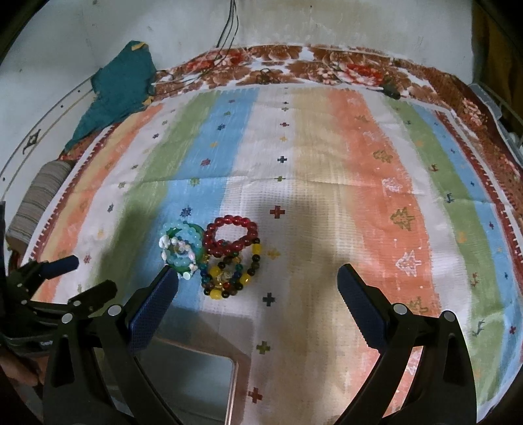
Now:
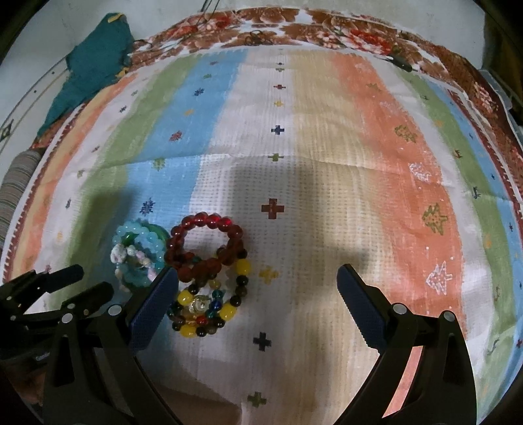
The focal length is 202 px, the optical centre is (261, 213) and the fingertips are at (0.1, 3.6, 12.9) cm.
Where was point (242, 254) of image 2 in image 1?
[256, 241]
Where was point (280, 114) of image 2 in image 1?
[284, 147]
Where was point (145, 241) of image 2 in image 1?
[186, 234]
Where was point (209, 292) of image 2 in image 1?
[232, 266]
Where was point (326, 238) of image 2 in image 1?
[313, 231]
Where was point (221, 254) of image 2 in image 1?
[242, 241]
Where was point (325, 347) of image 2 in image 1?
[314, 305]
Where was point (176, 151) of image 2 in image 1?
[206, 174]
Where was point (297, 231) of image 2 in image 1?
[293, 226]
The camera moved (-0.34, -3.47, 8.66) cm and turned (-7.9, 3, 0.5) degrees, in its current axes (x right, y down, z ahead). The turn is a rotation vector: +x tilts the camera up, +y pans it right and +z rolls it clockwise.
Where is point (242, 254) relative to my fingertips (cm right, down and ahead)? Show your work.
Same point in image 1: (256, 241)
Lens distortion: small
Corrected for the turn = (256, 241) rotated by (7.9, -3, -0.5) degrees = (246, 213)
Shift in y = 213 - 254 = -41 px
Pixels from centre = 213 - 213 = 0 px
Depth = (focal length * move down - pixels from centre * move ahead) / shift = (202 * (-3.47) - 0 * 8.66) / (-41) = (-700.94 - 0) / (-41) = -700.94 / (-41) = 17.1 cm
Right of the camera = (x - centre x) * depth / focal length = (242 - 261) * 17.1 / 202 = -1.6 cm
Down from the camera = (y - centre y) * depth / focal length = (254 - 213) * 17.1 / 202 = 3.5 cm
Offset = (right, down, depth) - fingertips = (-1.6, 3.5, 17.1) - (0.1, 3.6, 12.9) = (-1.7, -0.1, 4.2) cm
Would closing now pinch that exact spot? no
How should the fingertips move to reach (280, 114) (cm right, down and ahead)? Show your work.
Same point in image 1: (284, 147)
Lens distortion: small
Corrected for the turn = (284, 147) rotated by (7.9, -3, -0.5) degrees = (274, 115)
Shift in x = 274 - 280 = -6 px, too small to triangulate
Depth by eye ≈ 24.5 cm
Right of the camera ≈ 2.6 cm
Down from the camera ≈ -13.3 cm
Offset = (right, down, depth) - fingertips = (2.6, -13.3, 24.5) - (0.1, 3.6, 12.9) = (2.5, -16.9, 11.6) cm
Would closing now pinch that exact spot? no
